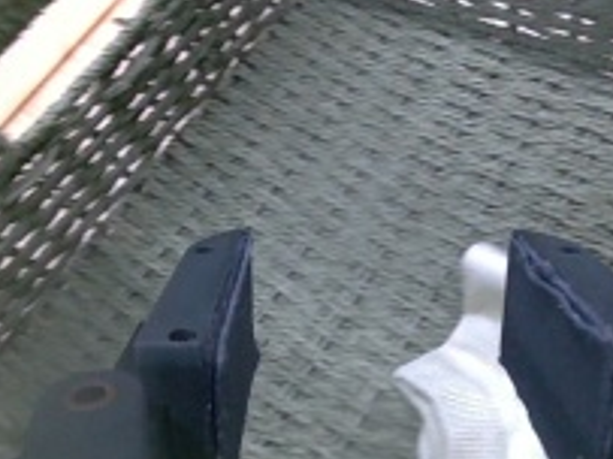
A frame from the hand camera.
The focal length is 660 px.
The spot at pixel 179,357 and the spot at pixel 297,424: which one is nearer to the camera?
The spot at pixel 179,357.
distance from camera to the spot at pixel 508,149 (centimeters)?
Approximately 26.0 centimeters.
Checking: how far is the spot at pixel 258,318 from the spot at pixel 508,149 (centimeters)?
Approximately 12.0 centimeters.
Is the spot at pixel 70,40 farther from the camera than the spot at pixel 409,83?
Yep.
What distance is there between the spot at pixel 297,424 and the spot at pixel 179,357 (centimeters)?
Approximately 16.8 centimeters.
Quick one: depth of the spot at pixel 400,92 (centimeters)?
Approximately 28.6 centimeters.
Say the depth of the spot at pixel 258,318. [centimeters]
Approximately 25.2 centimeters.
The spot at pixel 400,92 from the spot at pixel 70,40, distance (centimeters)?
Approximately 18.3 centimeters.
